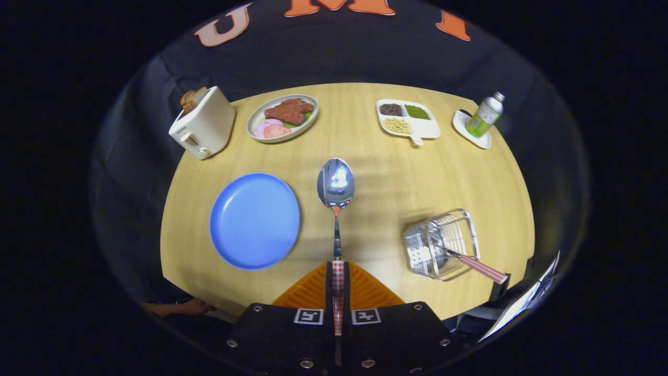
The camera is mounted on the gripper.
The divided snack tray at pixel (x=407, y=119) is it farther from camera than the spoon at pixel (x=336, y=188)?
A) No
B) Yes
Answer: B) Yes
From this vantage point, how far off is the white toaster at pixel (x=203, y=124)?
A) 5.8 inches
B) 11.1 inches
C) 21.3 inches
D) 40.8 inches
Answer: B) 11.1 inches
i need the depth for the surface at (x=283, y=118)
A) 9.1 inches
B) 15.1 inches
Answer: B) 15.1 inches
